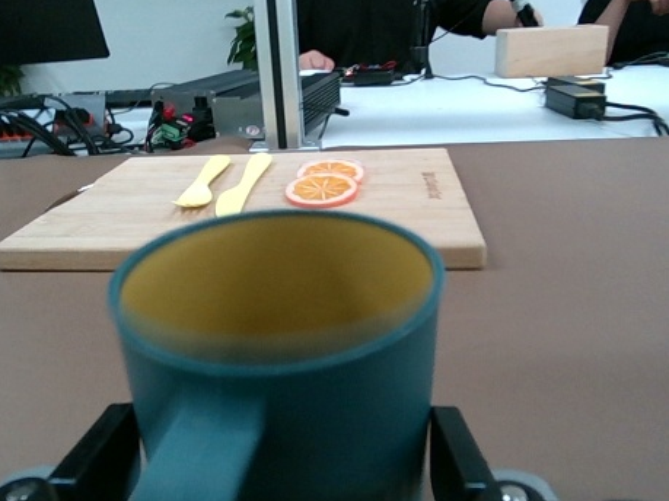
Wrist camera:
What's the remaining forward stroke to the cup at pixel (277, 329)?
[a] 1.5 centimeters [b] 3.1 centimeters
a
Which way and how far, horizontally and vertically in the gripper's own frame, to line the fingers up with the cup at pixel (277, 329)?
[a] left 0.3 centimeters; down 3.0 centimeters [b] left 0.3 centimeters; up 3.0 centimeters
b
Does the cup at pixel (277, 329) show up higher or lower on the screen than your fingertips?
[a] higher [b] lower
a
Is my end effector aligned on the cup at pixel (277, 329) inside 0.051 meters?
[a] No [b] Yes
b
